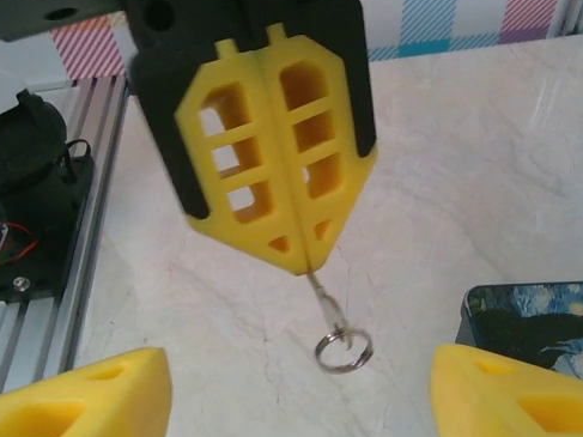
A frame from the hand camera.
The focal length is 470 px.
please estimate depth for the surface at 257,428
33.2 cm

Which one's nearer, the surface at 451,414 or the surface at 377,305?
the surface at 451,414

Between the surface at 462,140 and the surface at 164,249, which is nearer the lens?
the surface at 164,249

